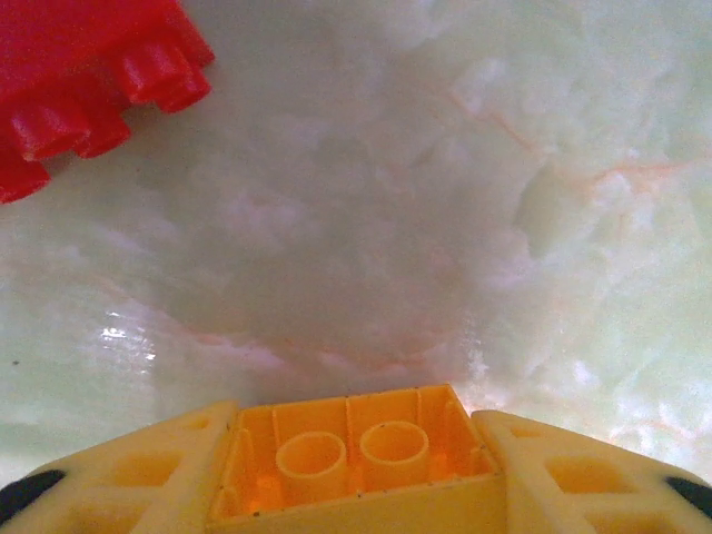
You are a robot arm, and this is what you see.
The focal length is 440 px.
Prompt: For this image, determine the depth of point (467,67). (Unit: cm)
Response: 8.8 centimetres

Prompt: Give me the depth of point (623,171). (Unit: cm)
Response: 9.9 centimetres

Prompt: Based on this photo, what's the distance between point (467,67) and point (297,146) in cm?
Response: 3.8 centimetres

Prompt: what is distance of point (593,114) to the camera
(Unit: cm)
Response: 9.5 centimetres

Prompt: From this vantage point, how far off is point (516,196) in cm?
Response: 9.7 centimetres

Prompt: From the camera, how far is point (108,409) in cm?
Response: 9.4 centimetres

